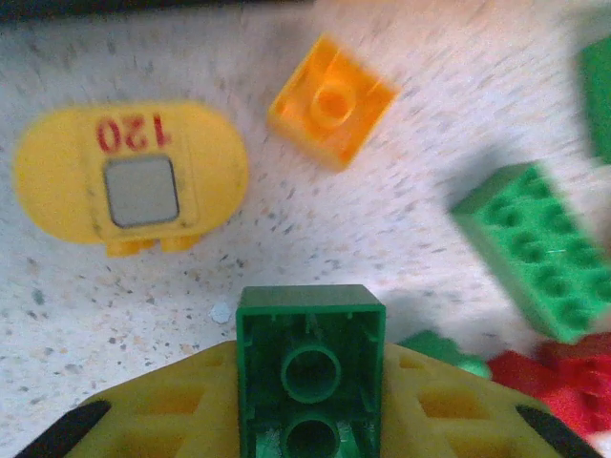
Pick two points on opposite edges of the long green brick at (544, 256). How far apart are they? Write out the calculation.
True size ≈ 6.7 cm
Endpoints: (488, 178), (593, 325)
Size in the image = √((593 − 488)² + (325 − 178)²) = 181 px
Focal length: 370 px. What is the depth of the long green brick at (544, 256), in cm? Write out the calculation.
Depth = focal length × true size ÷ size in the image = 370 × 6.7 ÷ 181 = 13.7 cm
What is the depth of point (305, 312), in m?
0.082
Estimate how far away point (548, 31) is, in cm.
15.1
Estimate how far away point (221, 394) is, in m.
0.065
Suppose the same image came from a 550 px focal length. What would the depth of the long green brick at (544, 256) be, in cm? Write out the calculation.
Depth = focal length × true size ÷ size in the image = 550 × 6.7 ÷ 181 = 20.4 cm
